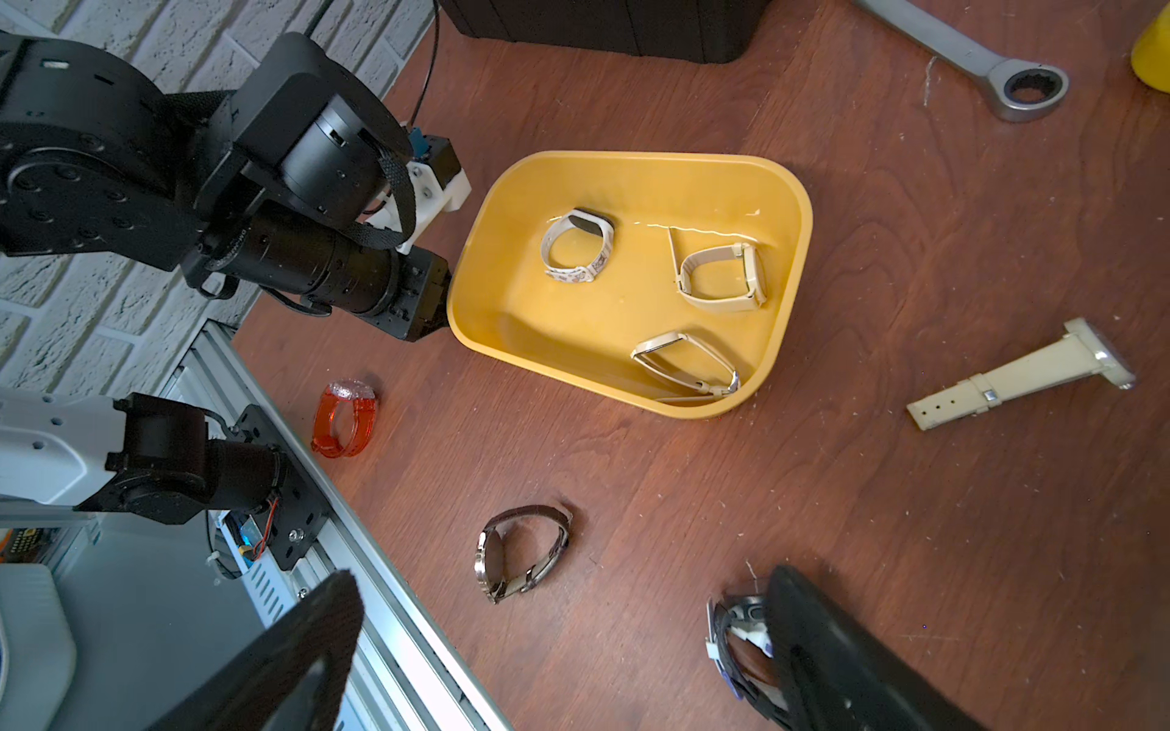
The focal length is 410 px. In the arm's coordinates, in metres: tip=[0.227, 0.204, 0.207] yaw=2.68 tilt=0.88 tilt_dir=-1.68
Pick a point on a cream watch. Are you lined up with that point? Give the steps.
Cream watch: at (972, 394)
Where the gripper would land if lowered vertically: (685, 547)
Gap right in the picture: about 0.160 m
Gap up in the picture: about 0.077 m
Picture right, in the arm's axes = (cos(yaw), sin(yaw)) = (cos(2.68), sin(2.68)) = (-0.895, 0.445)
Picture up, in the arm's axes = (-sin(yaw), cos(yaw)) = (-0.445, -0.895)
Move = gap right * picture right + gap up * picture up = 0.160 * (-0.895, 0.445) + 0.077 * (-0.445, -0.895) = (-0.177, 0.002) m
Goal = tip + move = (0.227, 0.204) + (-0.177, 0.002) = (0.050, 0.206) m
Distance to move = sqrt((-0.177)^2 + 0.002^2) = 0.177 m
Lined up (within 0.02 m)? 0.177 >= 0.02, so no
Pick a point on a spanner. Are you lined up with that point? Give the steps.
Spanner: at (1025, 87)
Where the gripper would land if lowered vertically: (685, 547)
Gap right in the picture: about 0.238 m
Gap up in the picture: about 0.263 m
Picture right, in the arm's axes = (cos(yaw), sin(yaw)) = (cos(2.68), sin(2.68)) = (-0.895, 0.445)
Picture up, in the arm's axes = (-sin(yaw), cos(yaw)) = (-0.445, -0.895)
Move = gap right * picture right + gap up * picture up = 0.238 * (-0.895, 0.445) + 0.263 * (-0.445, -0.895) = (-0.330, -0.129) m
Goal = tip + move = (0.227, 0.204) + (-0.330, -0.129) = (-0.103, 0.075) m
Distance to move = sqrt((-0.330)^2 + (-0.129)^2) = 0.354 m
Lined up (within 0.02 m)? 0.354 >= 0.02, so no
